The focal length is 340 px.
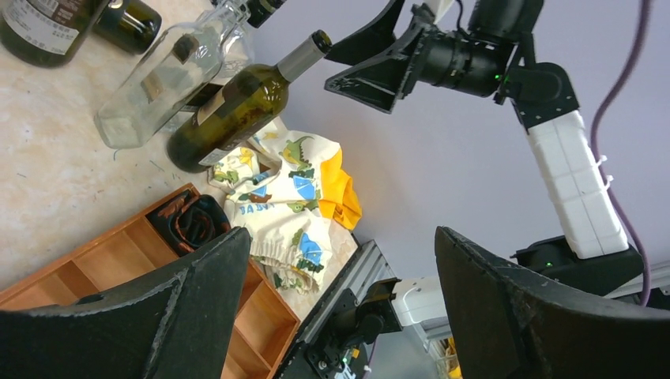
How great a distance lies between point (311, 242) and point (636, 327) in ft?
1.73

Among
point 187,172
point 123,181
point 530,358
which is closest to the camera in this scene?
point 530,358

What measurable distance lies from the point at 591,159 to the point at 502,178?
1.202 ft

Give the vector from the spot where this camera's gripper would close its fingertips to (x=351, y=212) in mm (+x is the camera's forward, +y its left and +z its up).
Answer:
(705, -29, -39)

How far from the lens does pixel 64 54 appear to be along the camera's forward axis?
16.18 inches

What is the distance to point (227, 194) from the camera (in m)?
0.57

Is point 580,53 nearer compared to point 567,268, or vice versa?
point 567,268

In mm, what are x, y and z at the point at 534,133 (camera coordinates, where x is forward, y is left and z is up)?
(391, -224, 64)

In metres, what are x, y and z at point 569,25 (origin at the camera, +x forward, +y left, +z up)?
(0.610, -0.414, 0.297)

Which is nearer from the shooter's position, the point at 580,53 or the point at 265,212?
the point at 265,212

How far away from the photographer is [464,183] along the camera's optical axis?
2.536 ft

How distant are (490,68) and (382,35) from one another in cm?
13.5

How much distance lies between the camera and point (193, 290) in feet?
0.31

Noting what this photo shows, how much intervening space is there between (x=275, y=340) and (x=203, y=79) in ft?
1.20

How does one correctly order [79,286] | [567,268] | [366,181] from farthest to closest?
[366,181] → [567,268] → [79,286]

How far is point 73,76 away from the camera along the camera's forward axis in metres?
0.45

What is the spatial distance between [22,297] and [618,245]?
2.032ft

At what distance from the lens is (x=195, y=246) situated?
41.1 centimetres

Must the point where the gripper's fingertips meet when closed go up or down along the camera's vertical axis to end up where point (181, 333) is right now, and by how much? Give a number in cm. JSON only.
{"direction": "down", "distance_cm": 1.8}

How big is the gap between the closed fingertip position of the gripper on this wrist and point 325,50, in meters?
0.31

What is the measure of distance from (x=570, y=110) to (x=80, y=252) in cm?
52.6

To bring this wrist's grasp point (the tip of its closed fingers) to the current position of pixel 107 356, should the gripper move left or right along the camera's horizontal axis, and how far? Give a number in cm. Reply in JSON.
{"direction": "left", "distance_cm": 4.1}

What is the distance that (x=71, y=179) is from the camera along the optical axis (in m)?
0.39

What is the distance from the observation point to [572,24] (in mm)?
609

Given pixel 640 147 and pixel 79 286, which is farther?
pixel 640 147

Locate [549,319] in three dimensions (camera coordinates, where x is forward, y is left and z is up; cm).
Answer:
(6.7, -4.1, -2.6)

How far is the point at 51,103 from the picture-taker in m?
0.41
